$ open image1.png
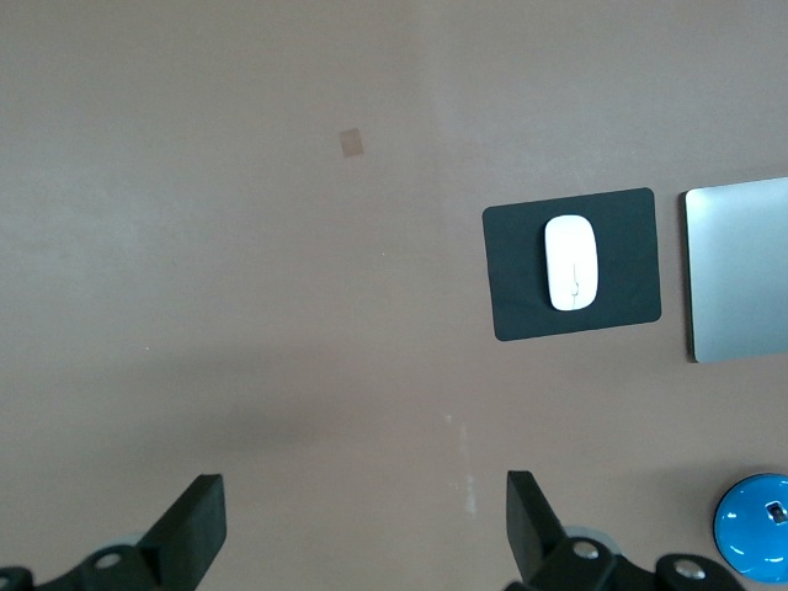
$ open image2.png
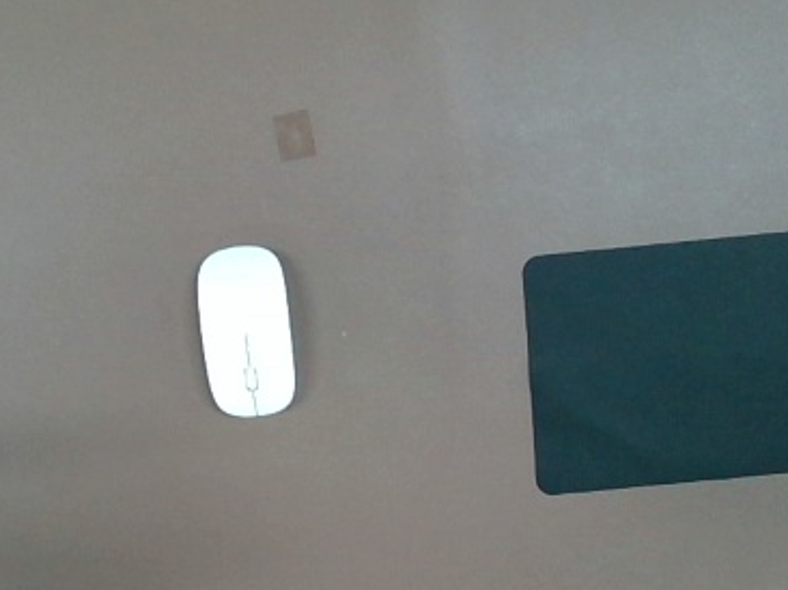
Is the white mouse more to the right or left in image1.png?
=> Right.
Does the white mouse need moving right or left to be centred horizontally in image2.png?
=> Right.
